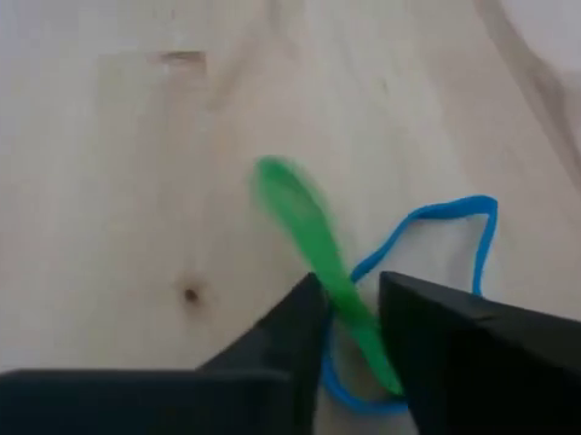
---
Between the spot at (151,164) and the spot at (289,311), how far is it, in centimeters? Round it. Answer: 8
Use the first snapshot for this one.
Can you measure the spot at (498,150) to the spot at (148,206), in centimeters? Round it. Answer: 12
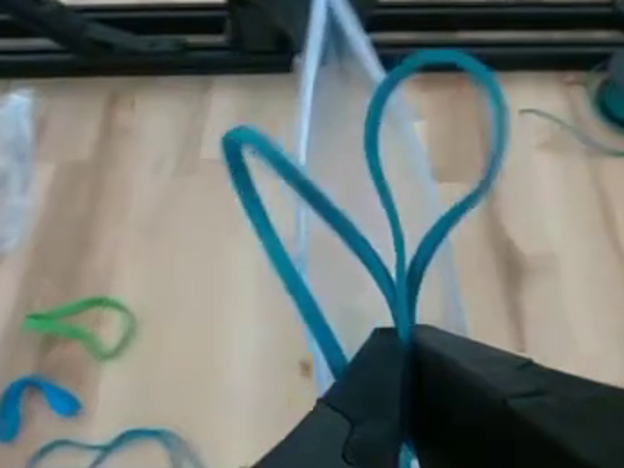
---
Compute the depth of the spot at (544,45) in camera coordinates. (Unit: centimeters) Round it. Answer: 50
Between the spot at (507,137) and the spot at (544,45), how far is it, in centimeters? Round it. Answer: 10
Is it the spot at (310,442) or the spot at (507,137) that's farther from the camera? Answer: spot at (507,137)
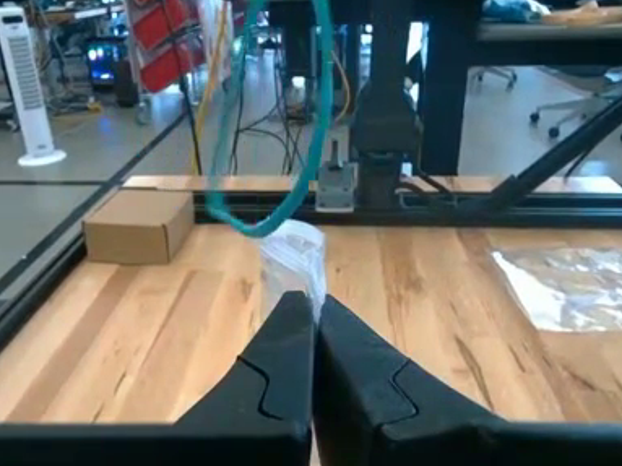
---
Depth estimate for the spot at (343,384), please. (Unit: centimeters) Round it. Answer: 7
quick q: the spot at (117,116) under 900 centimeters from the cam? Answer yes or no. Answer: yes
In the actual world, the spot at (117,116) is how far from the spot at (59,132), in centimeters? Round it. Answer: 52
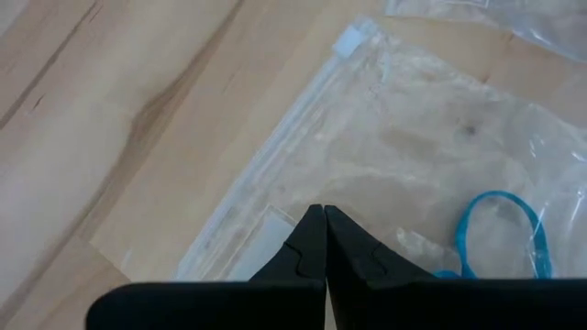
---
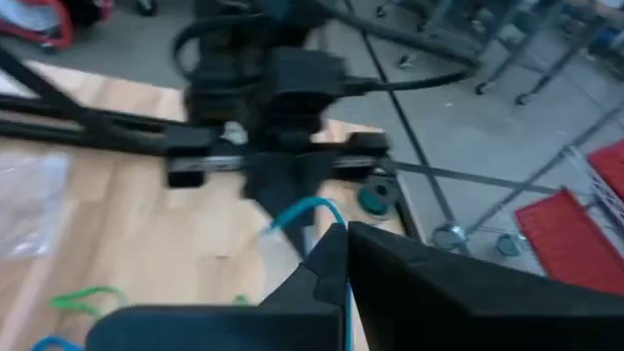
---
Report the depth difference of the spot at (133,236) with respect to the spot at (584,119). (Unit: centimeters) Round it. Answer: -316
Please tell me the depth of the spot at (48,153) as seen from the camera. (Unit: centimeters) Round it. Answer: 47
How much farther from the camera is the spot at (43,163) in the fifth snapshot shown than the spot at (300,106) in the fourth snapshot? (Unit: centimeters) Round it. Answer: 31
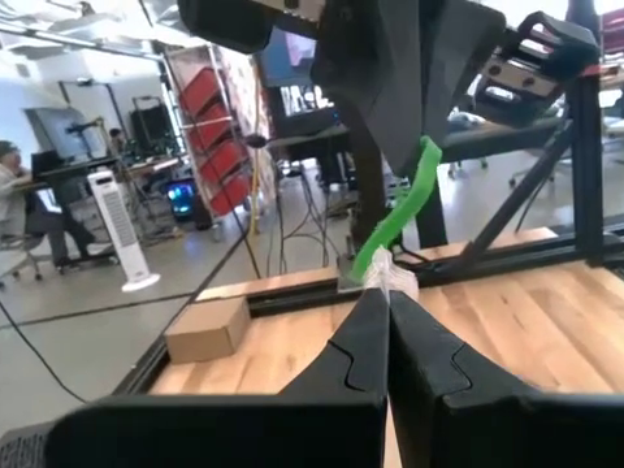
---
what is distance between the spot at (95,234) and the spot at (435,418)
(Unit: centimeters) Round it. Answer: 459
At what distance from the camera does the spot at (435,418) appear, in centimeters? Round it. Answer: 6
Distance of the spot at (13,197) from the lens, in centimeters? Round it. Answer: 403
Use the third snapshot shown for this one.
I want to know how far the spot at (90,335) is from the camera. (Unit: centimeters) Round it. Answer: 49
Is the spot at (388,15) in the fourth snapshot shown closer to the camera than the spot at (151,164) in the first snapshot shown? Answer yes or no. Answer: no
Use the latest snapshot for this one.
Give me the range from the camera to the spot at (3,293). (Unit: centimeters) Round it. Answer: 419
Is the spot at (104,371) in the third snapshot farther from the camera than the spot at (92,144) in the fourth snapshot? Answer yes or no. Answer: yes
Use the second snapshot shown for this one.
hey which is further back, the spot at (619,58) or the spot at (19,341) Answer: spot at (619,58)
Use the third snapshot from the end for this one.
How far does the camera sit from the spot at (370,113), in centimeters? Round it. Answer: 14
